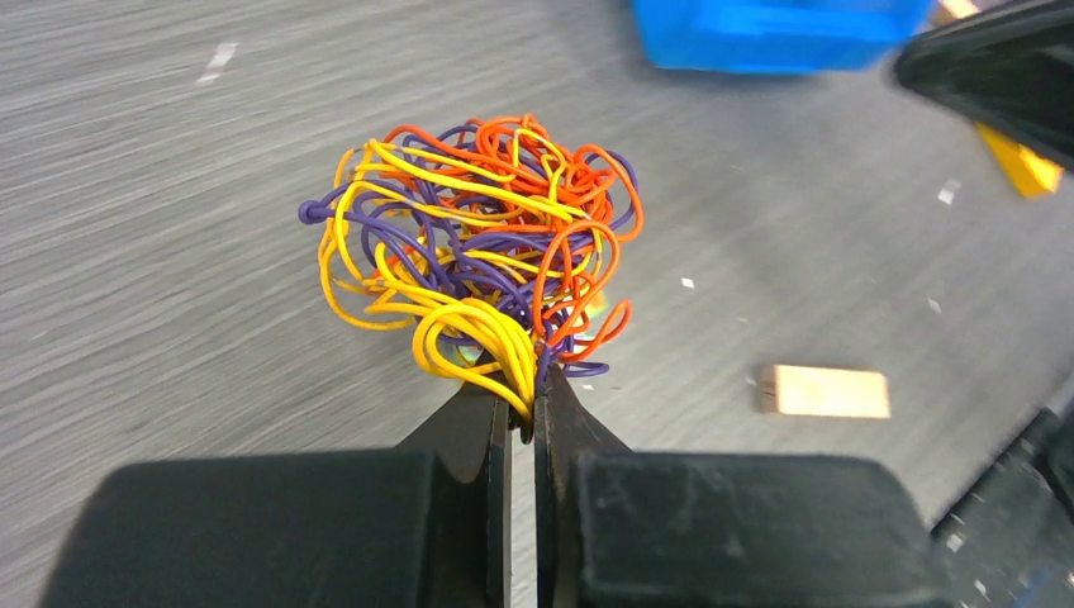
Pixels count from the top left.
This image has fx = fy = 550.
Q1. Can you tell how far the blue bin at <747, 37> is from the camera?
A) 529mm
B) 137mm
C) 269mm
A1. C

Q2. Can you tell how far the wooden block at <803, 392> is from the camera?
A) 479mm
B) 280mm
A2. B

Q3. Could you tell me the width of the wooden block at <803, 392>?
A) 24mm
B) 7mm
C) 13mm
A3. A

